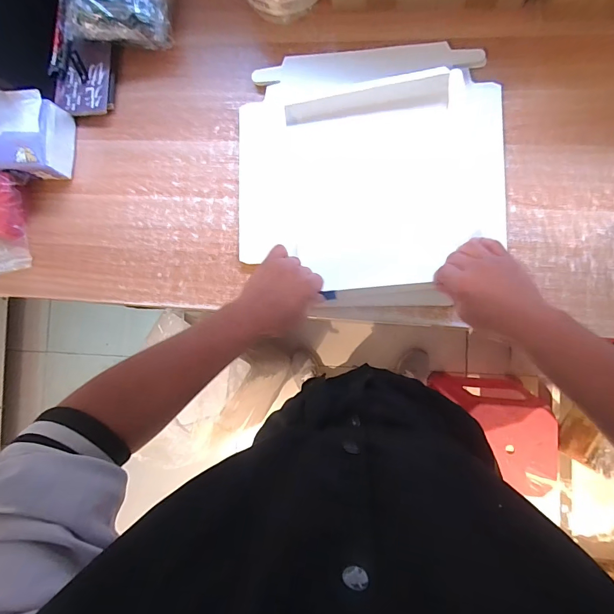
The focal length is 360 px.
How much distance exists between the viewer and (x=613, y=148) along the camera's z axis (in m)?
0.46

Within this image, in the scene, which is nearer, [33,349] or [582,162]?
[582,162]

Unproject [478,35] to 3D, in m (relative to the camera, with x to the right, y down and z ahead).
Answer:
(0.234, -0.371, 0.492)

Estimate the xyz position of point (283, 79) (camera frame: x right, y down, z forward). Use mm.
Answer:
(-33, -324, 513)

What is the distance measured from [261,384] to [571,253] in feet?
2.41

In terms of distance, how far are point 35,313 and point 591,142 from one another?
172.3cm

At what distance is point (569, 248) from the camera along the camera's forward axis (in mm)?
465

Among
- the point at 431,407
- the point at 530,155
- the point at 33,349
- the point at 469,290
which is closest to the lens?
the point at 469,290

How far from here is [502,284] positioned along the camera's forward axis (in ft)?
1.18

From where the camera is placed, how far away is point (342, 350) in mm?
1297

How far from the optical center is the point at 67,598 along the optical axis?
0.18m

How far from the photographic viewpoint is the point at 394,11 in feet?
1.65

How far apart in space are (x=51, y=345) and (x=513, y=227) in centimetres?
166.4

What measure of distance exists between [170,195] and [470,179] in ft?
1.40

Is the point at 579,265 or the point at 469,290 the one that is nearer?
the point at 469,290

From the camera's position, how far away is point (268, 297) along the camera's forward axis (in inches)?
15.37

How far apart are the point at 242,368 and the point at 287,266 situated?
1.575 feet

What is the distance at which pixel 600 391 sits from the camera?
296 mm

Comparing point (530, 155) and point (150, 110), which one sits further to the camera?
point (150, 110)

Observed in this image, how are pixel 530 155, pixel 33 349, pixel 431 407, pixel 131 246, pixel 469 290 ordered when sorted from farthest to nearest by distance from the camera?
pixel 33 349, pixel 131 246, pixel 530 155, pixel 431 407, pixel 469 290

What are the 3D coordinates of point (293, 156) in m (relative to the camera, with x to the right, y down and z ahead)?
(-0.018, -0.208, 0.497)

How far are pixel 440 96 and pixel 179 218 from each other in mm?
395

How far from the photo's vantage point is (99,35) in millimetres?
514
